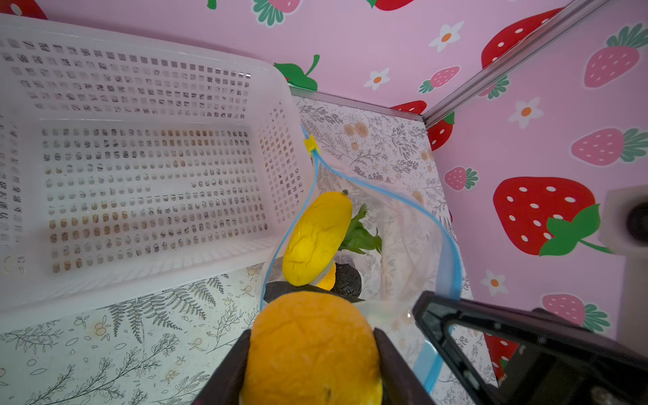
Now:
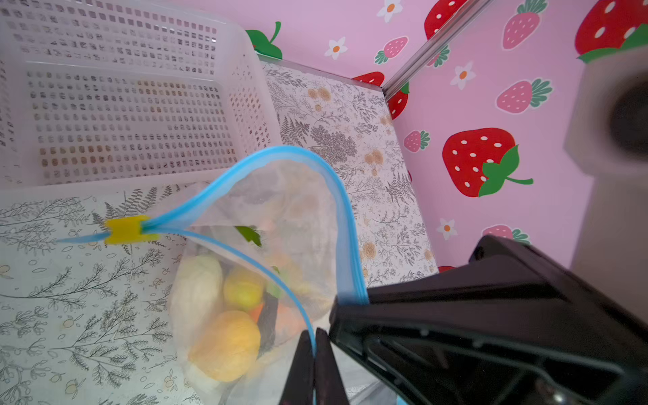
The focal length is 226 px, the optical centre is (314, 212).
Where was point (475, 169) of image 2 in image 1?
[536, 223]
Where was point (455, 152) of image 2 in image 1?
[510, 199]
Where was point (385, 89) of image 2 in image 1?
[425, 117]
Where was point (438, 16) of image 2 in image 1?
[500, 44]
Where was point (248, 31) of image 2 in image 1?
[283, 65]
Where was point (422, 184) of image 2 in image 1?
[464, 228]
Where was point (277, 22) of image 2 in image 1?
[316, 56]
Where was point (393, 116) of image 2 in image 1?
[433, 148]
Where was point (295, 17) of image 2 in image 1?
[336, 49]
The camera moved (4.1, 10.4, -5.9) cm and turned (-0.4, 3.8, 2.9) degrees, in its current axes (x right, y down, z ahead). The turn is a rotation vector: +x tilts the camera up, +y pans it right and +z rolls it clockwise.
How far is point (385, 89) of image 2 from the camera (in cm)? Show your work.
In image 1: (425, 117)
Lens distortion: small, but non-square pixels can throw off triangulation
Depth ≈ 80.5 cm
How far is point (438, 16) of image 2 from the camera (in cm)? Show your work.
In image 1: (500, 44)
Lens distortion: small, but non-square pixels can throw off triangulation
Depth ≈ 59.8 cm
